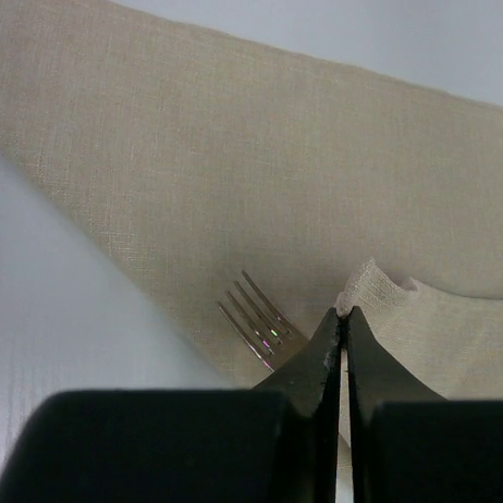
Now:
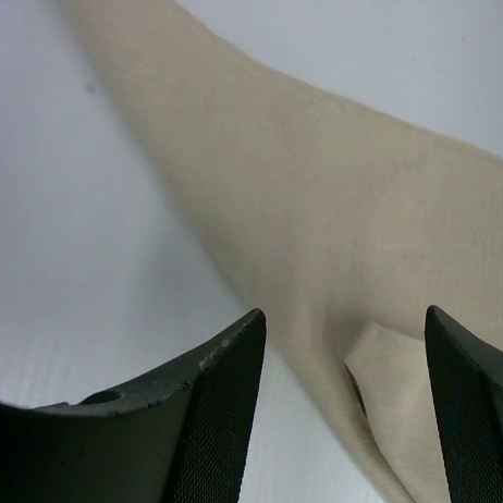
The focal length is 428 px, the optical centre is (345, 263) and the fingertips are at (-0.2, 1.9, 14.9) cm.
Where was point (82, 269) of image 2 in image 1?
out of view
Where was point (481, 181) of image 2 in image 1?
[375, 103]
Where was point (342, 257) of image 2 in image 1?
[214, 194]
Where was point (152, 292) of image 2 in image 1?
out of view
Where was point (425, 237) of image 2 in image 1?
[314, 167]
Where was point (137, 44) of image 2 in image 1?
out of view
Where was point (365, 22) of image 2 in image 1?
out of view
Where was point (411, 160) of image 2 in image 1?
[287, 87]
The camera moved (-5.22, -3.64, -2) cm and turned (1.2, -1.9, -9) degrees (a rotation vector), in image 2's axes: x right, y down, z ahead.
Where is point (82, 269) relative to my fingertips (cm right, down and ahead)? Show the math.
In image 1: out of view, so can't triangulate
Estimated depth ≈ 17.9 cm
Right of the camera ≈ -11.2 cm
Down from the camera ≈ 0.3 cm
From the fingertips = (right, down, depth) − fingertips = (-11.2, 0.3, 17.9) − (-0.2, 1.9, 14.9) = (-11.0, -1.6, 3.0) cm
If I closed now, would that point be between the fingertips? no
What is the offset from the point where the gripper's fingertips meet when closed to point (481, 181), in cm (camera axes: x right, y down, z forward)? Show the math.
In image 1: (375, 103)
Lens distortion: small
Corrected for the turn = (375, 103) rotated by (-1.2, 1.9, 9) degrees = (413, 120)
Parallax in x = 413 − 481 = -68 px
Pixels from centre = 413 − 345 = 68 px
Depth = (focal length × move right − pixels from centre × move ahead) ÷ parallax = (428 × (-5.22) − 68 × (-2)) ÷ (-68) = (-2234.16 − (-136)) ÷ (-68) = -2098.16 ÷ (-68) = 30.9 cm
Right of the camera = (x − centre x) × depth ÷ focal length = (481 − 345) × 30.9 ÷ 428 = 9.8 cm
Down from the camera = (y − centre y) × depth ÷ focal length = (181 − 263) × 30.9 ÷ 428 = -5.9 cm
From the fingertips = (right, down, depth) − fingertips = (9.8, -5.9, 30.9) − (-0.2, 1.9, 14.9) = (10.0, -7.8, 16.0) cm
If I closed now, would that point be between the fingertips? no
